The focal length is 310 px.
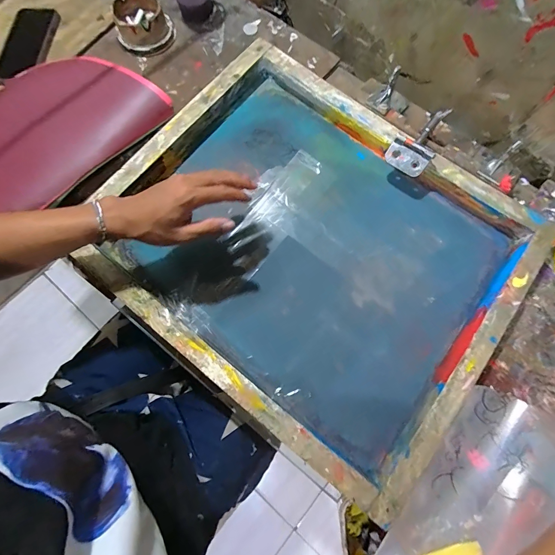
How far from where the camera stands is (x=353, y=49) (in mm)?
572

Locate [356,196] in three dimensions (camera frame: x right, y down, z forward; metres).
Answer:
(0.126, -0.129, 0.494)

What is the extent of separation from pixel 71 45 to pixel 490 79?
71.4cm

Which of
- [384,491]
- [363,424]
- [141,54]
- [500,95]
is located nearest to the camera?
[384,491]

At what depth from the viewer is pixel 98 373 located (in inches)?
19.41

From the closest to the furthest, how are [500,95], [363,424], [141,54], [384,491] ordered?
1. [384,491]
2. [363,424]
3. [500,95]
4. [141,54]

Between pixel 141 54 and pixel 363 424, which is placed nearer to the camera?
pixel 363 424

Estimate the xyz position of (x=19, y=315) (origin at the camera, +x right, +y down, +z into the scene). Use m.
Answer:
(-0.859, 0.125, 1.065)

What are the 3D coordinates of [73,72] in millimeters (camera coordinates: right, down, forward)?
(-329, -332, 504)

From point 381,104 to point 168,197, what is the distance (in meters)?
0.36

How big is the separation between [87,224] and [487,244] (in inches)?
21.07

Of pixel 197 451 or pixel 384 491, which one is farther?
pixel 197 451

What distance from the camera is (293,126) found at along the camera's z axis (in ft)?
1.68

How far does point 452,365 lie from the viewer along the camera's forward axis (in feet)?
1.31

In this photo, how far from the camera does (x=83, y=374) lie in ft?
1.61

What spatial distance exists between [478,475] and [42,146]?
756 millimetres

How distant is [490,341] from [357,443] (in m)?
0.21

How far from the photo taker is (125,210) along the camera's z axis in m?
0.35

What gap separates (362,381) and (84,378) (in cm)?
41.3

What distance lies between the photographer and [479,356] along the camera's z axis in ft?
1.30

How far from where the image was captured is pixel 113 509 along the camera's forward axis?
26.7cm

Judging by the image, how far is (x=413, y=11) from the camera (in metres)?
0.46

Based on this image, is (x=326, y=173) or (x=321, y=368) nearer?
(x=321, y=368)
